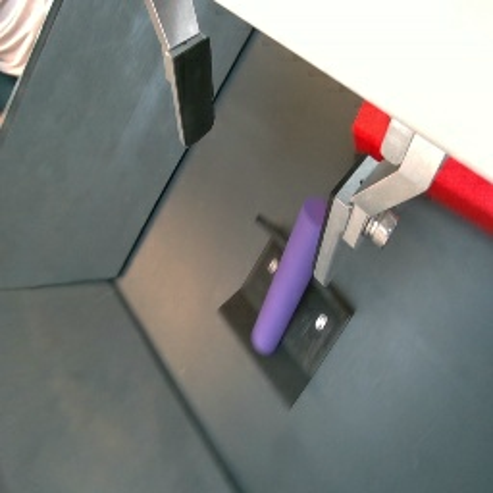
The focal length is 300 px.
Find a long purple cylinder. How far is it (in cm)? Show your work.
Pixel: (295, 270)
Opposite edges: (278, 271), (306, 282)
Apparent size = sqrt((306 - 278)^2 + (282 - 271)^2) = 30 px
True size: about 2.8 cm
Distance = focal length * true size / apparent size = 300 * 2.8 / 30 = 28.0 cm
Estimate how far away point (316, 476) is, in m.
0.345
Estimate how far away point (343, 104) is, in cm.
36.5
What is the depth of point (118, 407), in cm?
40.0
